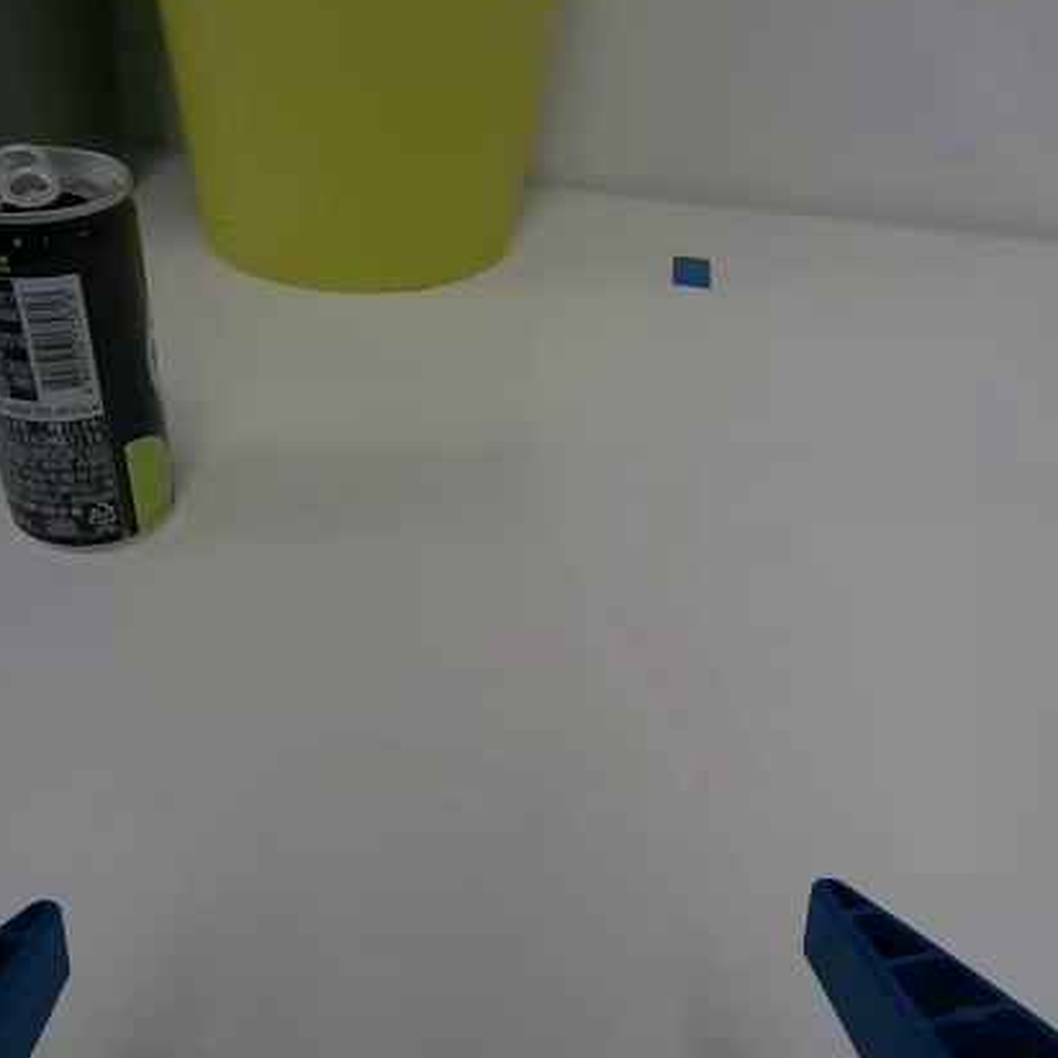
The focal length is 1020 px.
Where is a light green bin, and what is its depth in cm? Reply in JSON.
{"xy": [353, 39], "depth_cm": 38.8}
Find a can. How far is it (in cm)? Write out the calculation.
Location: (55, 358)
Endpoints: (17, 144), (98, 547)
Size in the image = √((98 - 17)² + (547 - 144)²) = 411 px
Real size ≈ 11.2 cm
Depth = focal length · real size / size in the image = 1020 · 11.2 / 411 = 27.8 cm
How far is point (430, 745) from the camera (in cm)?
25.7
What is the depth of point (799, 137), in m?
0.553
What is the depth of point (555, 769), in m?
0.254
